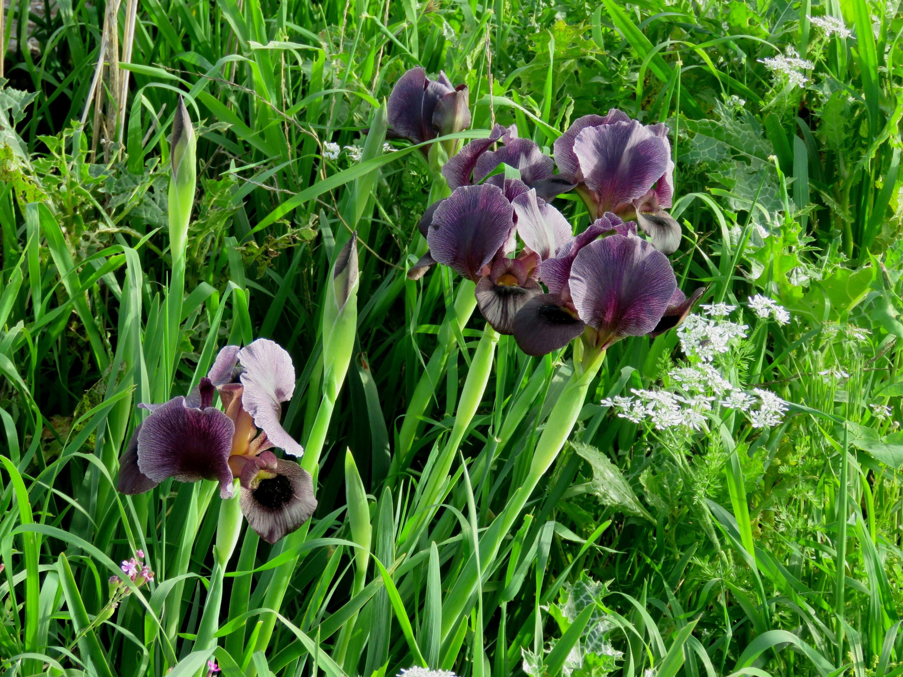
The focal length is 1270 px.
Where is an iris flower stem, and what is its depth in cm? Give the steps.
Position in the image: (534, 477)
Endpoints: (441, 634), (599, 352)
Apparent size = √((599 − 441)² + (634 − 352)²) = 323 px
Actual size ≈ 16.5 cm
Depth = focal length × actual size / apparent size = 1270 × 16.5 / 323 = 64.9 cm
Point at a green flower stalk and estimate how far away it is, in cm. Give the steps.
Position in the image: (330, 380)
Endpoints: (265, 647), (356, 232)
Apparent size = √((356 − 265)² + (647 − 232)²) = 425 px
Actual size ≈ 20.9 cm
Depth = focal length × actual size / apparent size = 1270 × 20.9 / 425 = 62.5 cm
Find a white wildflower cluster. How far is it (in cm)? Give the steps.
Position in the image: (697, 401)
Endpoints: (601, 403), (786, 403)
Apparent size = 786 − 601 = 185 px
Actual size ≈ 10.7 cm
Depth = focal length × actual size / apparent size = 1270 × 10.7 / 185 = 73.5 cm
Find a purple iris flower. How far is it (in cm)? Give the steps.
Position in the image: (229, 440)
Endpoints: (139, 405), (312, 481)
Apparent size = √((312 − 139)² + (481 − 405)²) = 189 px
Actual size ≈ 8.8 cm
Depth = focal length × actual size / apparent size = 1270 × 8.8 / 189 = 59.1 cm
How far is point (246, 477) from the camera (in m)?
0.592
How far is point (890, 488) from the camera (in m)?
0.836
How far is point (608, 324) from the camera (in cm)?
63.5
